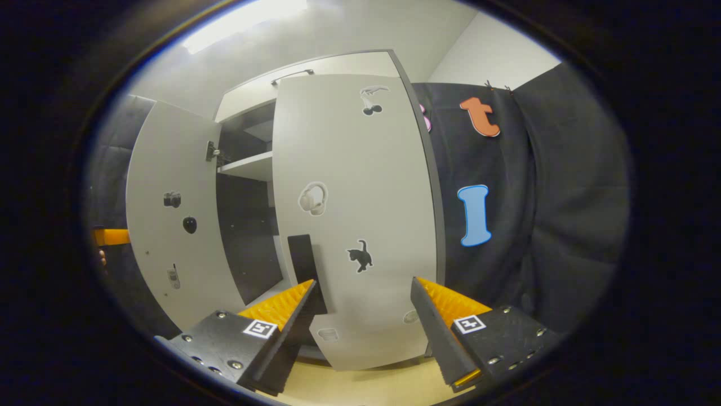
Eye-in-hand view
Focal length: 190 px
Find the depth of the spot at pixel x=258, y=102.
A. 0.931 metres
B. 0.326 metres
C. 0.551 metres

B

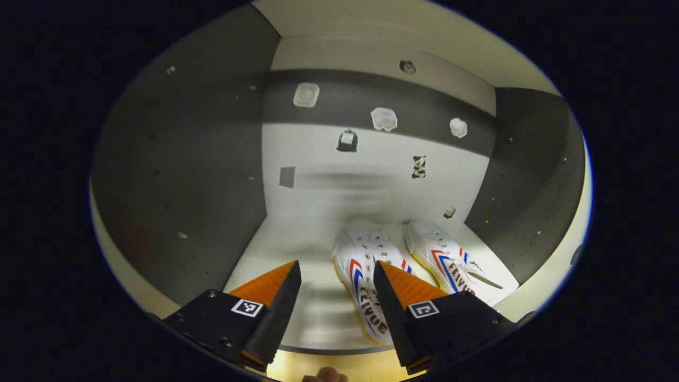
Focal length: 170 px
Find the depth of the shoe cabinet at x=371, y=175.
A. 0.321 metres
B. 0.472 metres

A

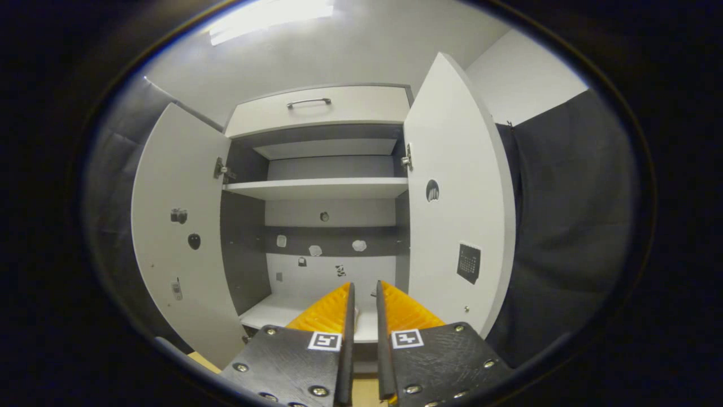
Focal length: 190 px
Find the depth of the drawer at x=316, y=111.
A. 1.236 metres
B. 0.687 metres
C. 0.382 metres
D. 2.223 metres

C

